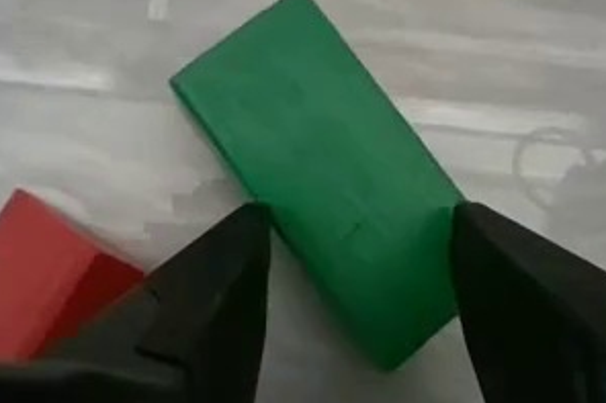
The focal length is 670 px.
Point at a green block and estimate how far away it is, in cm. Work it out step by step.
Pixel: (312, 136)
Opposite edges: (238, 31), (446, 322)
Apparent size = √((446 − 238)² + (322 − 31)²) = 358 px
Actual size ≈ 5.9 cm
Depth = focal length × actual size ÷ apparent size = 670 × 5.9 ÷ 358 = 11.0 cm
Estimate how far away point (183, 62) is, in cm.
12.3
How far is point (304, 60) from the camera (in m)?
0.112
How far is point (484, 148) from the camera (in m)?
0.123
